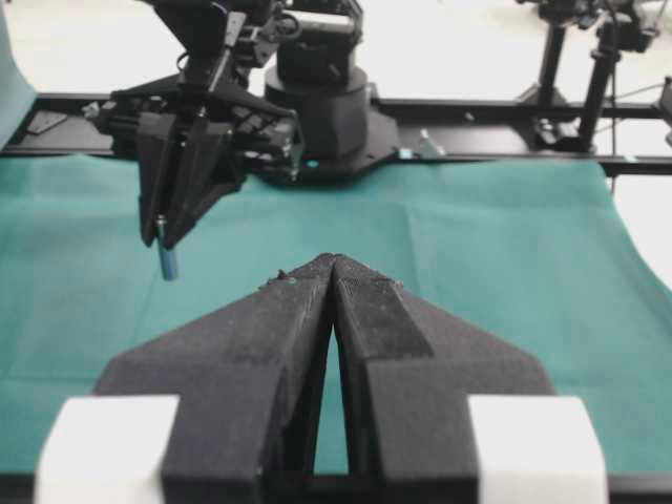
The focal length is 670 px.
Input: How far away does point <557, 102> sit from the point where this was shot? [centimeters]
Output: 82.6 centimeters
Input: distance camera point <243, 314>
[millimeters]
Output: 80 millimeters
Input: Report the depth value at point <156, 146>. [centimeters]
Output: 36.0 centimeters
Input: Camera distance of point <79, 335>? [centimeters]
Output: 50.0 centimeters
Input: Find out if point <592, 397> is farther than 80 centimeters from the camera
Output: no
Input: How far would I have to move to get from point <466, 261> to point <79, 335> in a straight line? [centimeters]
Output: 32.0 centimeters
